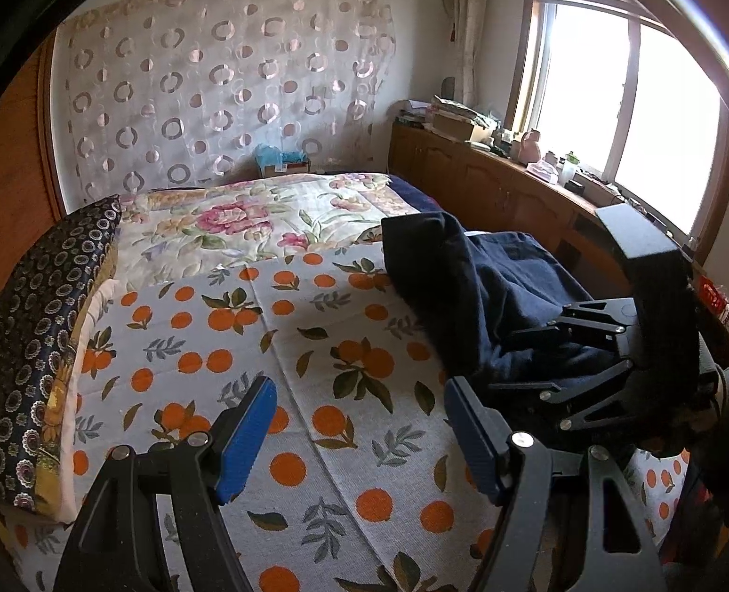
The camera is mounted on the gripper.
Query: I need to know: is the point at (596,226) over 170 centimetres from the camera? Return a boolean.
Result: false
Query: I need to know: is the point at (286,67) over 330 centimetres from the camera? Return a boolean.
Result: false
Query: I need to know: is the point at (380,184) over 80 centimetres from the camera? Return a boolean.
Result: true
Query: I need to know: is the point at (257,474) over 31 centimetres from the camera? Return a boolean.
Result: false
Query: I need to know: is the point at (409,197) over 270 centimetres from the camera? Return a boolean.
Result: false
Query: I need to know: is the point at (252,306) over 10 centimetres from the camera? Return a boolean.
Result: true
